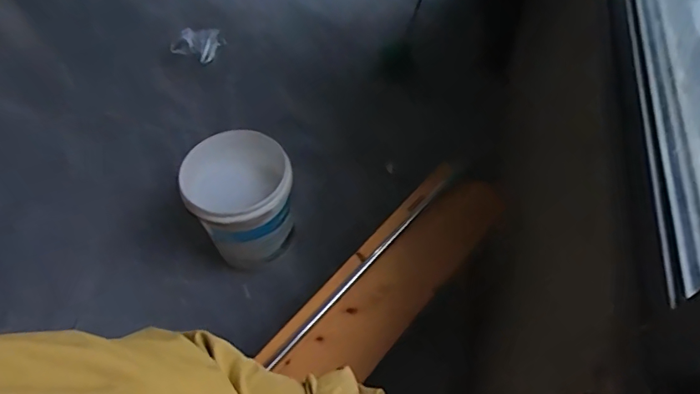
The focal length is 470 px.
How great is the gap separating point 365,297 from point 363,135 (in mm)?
893

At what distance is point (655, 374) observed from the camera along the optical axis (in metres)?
0.42

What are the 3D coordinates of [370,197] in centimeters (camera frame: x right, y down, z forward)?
(7.4, 0.2, 170.2)

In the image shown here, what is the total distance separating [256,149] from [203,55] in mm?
1008

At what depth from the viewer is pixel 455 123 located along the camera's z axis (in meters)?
1.70

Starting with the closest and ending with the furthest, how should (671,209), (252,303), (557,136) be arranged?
1. (671,209)
2. (557,136)
3. (252,303)

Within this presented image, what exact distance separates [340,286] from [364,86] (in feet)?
3.49

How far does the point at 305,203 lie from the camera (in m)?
1.69

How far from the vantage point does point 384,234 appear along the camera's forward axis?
1.11 m

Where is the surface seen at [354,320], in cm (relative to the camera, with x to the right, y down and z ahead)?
(1.0, 26.4, 100.9)

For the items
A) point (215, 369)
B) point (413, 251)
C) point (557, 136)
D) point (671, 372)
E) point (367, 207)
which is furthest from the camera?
point (367, 207)

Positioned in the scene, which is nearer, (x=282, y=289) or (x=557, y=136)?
(x=557, y=136)

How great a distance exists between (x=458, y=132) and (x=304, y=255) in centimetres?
69.7

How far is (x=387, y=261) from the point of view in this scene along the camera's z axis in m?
1.08

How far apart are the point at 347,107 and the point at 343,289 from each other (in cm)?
100.4

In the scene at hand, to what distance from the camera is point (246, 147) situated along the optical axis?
1356 millimetres

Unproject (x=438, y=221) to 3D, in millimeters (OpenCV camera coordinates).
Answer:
(215, 60, 1143)

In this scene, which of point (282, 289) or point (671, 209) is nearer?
point (671, 209)

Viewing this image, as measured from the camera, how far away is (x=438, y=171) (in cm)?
124.3

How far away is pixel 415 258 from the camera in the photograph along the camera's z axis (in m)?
1.09

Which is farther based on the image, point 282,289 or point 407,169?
point 407,169

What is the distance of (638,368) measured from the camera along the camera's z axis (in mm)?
435

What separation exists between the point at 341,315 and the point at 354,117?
1.00m
